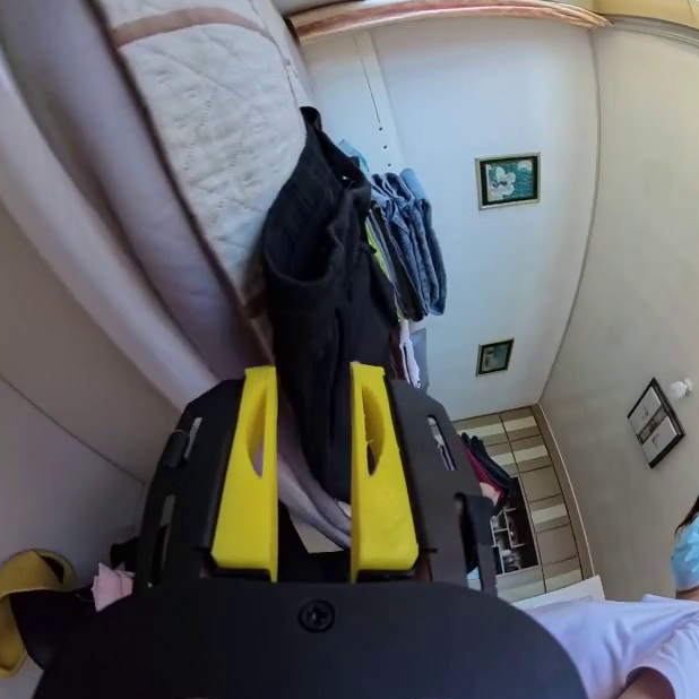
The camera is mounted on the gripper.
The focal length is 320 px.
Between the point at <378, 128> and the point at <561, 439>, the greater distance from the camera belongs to the point at <561, 439>.
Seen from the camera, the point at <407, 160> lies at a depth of 2.52 m.
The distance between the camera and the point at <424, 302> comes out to 0.98 m.
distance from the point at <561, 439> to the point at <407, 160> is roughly 4.66 m
